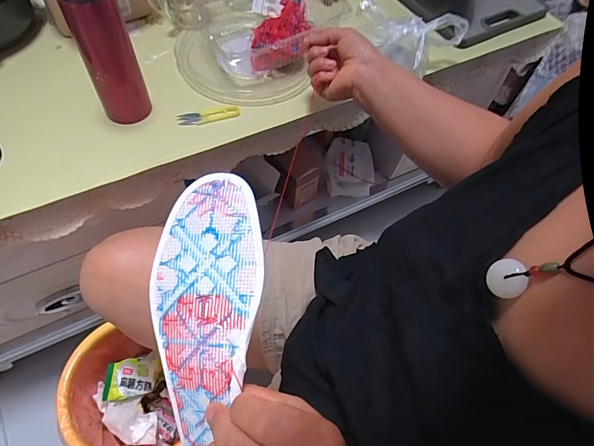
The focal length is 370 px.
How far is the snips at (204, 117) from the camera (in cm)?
56.4
